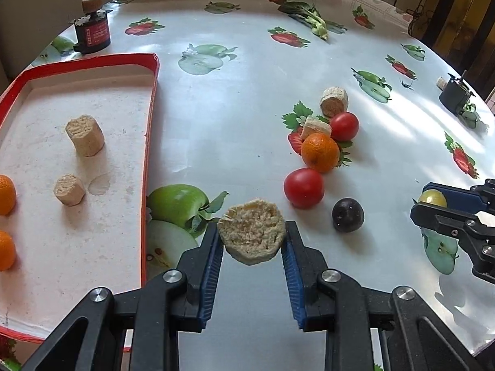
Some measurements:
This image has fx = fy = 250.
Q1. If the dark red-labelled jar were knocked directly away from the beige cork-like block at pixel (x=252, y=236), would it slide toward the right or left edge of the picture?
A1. Left.

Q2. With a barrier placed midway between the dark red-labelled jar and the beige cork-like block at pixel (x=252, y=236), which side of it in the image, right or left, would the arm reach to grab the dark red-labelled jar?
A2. Left.

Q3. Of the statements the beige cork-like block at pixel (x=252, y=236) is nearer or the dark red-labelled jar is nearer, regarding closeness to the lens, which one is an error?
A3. The dark red-labelled jar is nearer.

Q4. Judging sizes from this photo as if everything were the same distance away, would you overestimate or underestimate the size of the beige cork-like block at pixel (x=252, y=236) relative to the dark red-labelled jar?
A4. Overestimate.

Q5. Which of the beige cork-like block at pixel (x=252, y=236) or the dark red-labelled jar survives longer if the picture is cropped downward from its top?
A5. The beige cork-like block.

